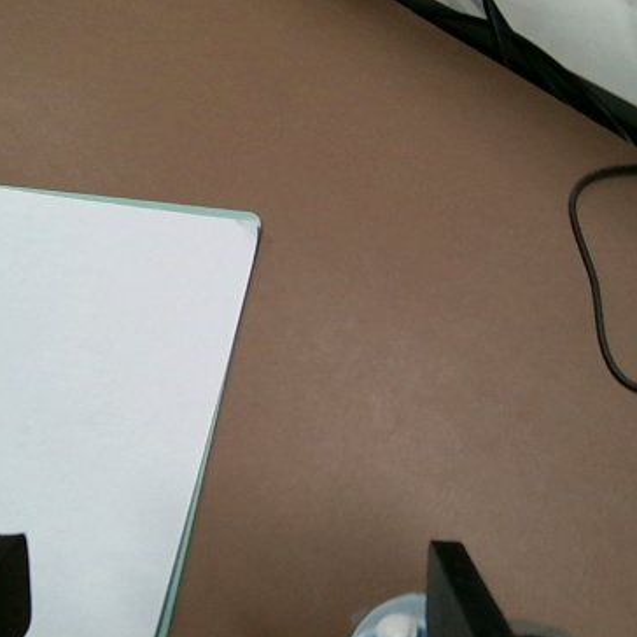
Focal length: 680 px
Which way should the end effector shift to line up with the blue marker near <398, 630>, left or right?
Right.

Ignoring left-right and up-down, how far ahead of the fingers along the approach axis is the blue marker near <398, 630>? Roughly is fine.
0.07 m.

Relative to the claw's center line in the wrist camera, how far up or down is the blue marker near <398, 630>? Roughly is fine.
Down: 0.07 m.

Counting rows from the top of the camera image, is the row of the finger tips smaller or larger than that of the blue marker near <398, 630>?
Smaller.

